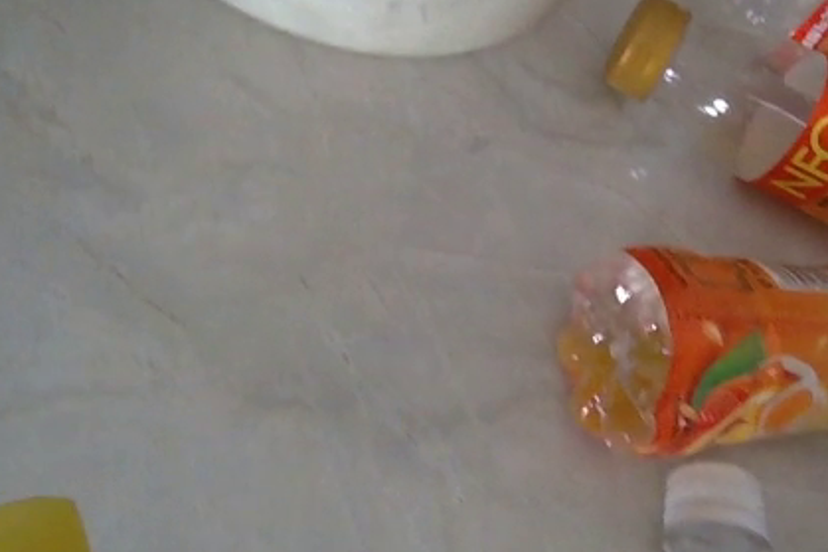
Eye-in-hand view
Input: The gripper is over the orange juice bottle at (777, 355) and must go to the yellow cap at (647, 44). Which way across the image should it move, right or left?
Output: left
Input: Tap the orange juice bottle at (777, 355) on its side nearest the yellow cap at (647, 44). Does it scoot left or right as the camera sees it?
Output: right
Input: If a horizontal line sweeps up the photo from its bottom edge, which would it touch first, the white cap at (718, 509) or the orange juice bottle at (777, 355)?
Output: the white cap
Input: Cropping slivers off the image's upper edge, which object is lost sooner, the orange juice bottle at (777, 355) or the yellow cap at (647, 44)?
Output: the yellow cap
